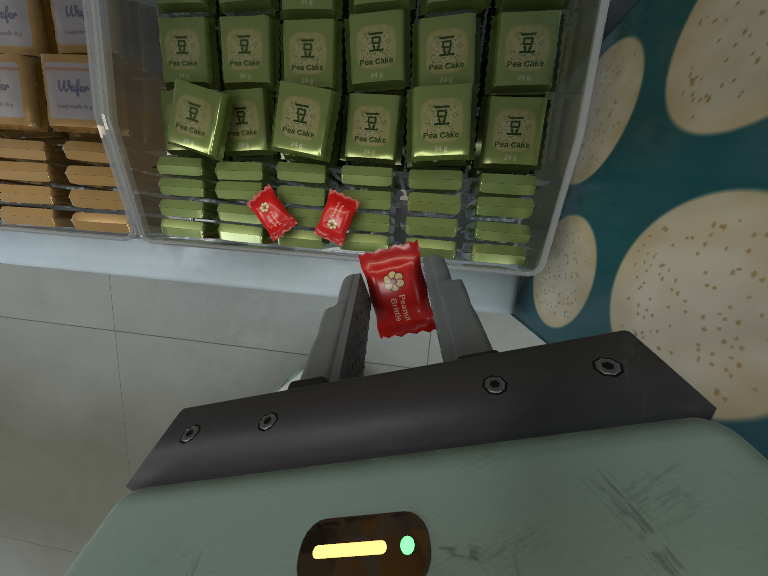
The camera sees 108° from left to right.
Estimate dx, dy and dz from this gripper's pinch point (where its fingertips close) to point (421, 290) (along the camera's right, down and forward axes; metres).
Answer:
(0.013, 0.005, -0.008)

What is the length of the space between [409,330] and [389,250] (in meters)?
0.045

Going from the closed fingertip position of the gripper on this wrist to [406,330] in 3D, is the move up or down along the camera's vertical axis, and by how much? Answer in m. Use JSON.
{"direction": "down", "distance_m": 0.027}

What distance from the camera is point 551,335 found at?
275 millimetres

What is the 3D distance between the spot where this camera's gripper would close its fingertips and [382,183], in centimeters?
16.7

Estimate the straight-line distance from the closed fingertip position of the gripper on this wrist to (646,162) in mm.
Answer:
184

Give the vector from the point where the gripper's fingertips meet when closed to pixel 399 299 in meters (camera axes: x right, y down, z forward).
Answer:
(0.002, 0.010, -0.008)

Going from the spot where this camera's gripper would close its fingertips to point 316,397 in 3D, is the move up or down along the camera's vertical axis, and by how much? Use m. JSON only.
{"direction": "down", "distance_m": 0.030}

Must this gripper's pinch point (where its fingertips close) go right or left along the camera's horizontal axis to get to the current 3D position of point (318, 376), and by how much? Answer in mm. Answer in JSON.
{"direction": "left", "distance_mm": 26}

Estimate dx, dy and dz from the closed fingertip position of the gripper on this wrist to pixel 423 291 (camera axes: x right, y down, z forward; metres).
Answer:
(0.014, 0.006, -0.007)

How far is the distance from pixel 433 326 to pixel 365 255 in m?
0.053

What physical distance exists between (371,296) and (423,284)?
28 mm

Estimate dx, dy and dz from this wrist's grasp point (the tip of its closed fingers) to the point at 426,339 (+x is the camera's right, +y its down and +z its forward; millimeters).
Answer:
(113, 149, 638)

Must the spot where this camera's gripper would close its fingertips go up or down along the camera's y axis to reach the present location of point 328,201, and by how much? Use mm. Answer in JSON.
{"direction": "up", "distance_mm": 83}

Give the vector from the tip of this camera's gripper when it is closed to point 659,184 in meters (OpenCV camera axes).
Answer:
(0.161, -0.059, 0.018)

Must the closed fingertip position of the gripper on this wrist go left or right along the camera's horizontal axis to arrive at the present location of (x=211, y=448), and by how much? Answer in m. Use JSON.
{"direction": "left", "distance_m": 0.044}

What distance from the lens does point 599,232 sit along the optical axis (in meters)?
0.221

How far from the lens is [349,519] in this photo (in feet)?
0.138

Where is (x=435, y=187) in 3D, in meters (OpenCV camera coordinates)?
(0.051, -0.100, 0.279)

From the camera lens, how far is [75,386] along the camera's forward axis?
38.11 inches
